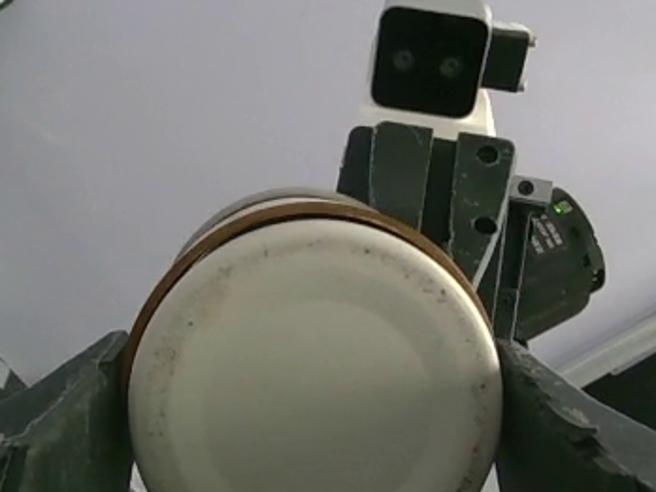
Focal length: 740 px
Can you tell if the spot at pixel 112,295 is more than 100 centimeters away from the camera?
no
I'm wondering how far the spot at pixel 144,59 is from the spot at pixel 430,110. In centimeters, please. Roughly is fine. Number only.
44
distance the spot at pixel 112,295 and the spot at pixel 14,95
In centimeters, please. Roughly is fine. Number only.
21
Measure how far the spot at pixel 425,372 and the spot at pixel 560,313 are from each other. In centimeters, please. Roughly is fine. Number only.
26
